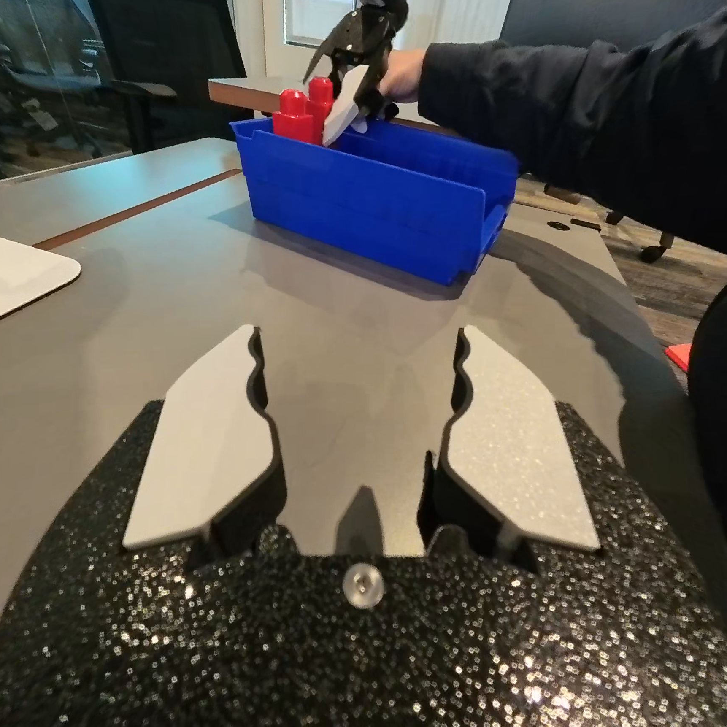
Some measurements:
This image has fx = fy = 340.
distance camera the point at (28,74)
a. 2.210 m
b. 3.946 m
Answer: a.
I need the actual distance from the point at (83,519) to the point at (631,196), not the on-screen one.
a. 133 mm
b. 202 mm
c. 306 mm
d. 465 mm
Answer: d.
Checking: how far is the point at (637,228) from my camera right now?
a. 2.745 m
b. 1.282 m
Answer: a.
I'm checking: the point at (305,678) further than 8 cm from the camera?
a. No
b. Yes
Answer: a.
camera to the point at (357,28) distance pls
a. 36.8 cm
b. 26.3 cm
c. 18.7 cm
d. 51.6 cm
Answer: a.
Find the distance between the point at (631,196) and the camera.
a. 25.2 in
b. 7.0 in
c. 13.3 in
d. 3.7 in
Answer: c.
